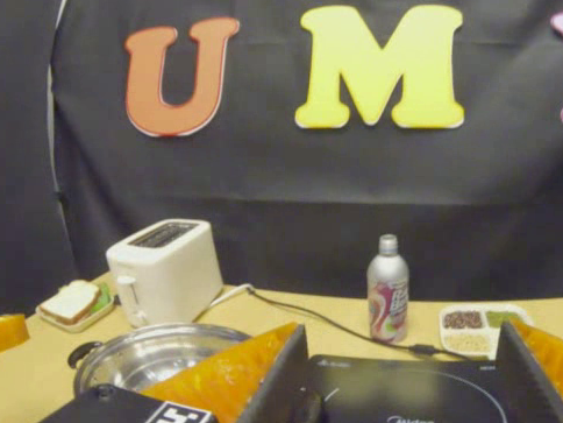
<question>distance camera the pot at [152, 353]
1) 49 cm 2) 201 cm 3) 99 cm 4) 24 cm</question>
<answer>1</answer>
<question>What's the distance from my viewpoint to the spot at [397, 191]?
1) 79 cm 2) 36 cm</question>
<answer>1</answer>
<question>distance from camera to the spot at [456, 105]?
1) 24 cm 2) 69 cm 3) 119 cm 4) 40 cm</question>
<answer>2</answer>
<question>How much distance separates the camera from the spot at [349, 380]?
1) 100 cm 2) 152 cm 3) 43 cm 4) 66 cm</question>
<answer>3</answer>
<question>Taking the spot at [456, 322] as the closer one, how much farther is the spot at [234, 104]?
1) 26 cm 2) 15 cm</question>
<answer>1</answer>
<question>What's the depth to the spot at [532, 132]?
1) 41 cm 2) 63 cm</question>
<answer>2</answer>
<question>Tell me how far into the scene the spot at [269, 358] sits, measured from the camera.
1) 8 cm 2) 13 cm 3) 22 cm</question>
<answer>2</answer>
